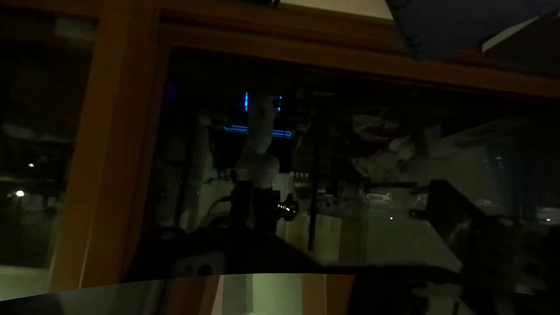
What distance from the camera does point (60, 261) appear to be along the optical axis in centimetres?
28.6

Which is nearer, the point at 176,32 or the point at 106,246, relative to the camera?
the point at 106,246

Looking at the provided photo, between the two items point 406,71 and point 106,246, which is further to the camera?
point 406,71

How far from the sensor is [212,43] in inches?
16.63

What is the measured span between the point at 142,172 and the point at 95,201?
0.298ft

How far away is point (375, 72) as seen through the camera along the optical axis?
444mm

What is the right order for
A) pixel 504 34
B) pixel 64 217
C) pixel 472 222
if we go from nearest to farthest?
pixel 472 222 → pixel 64 217 → pixel 504 34

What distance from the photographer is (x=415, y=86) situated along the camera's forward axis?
18.54 inches

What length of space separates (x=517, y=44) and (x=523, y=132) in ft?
0.93

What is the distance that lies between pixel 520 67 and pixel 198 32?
1.420ft

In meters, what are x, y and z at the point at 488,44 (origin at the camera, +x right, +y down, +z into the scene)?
(0.248, -0.138, 0.387)

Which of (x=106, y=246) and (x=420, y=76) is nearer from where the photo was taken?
(x=106, y=246)

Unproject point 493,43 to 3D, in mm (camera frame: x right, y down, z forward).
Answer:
(248, -134, 376)

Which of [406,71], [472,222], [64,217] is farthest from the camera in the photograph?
[406,71]

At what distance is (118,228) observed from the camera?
0.33 meters

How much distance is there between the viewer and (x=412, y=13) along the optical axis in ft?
0.98

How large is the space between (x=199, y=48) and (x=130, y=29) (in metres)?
0.11

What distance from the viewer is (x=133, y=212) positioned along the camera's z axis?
37.0 centimetres

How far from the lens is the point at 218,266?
114mm

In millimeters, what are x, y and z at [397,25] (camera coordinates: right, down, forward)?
(112, -130, 314)

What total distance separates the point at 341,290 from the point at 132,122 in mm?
330

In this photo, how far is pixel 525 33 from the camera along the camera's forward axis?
1.138 ft

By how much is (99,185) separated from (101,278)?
94 mm
